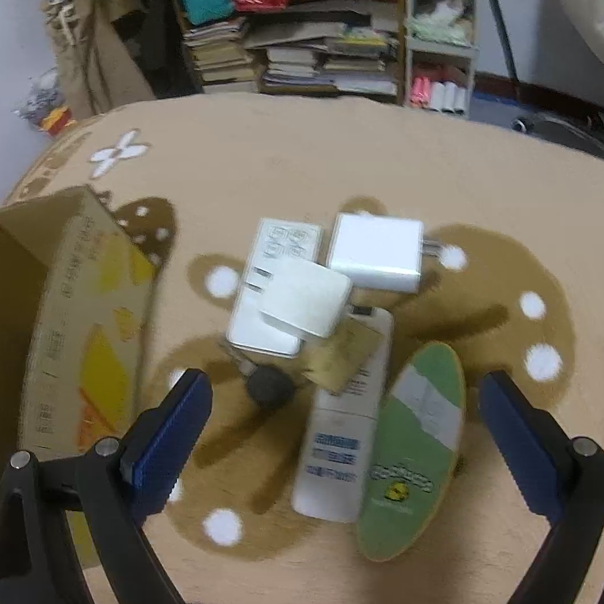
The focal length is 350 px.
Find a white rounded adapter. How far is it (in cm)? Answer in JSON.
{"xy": [304, 305], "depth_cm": 21.7}
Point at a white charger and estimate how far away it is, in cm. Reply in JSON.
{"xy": [376, 254], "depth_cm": 23.9}
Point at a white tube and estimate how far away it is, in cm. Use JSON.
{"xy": [341, 444], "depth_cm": 18.6}
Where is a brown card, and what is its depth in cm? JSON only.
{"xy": [341, 353], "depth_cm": 21.6}
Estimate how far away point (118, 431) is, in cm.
18.5
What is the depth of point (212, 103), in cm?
40.9
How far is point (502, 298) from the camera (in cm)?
23.8
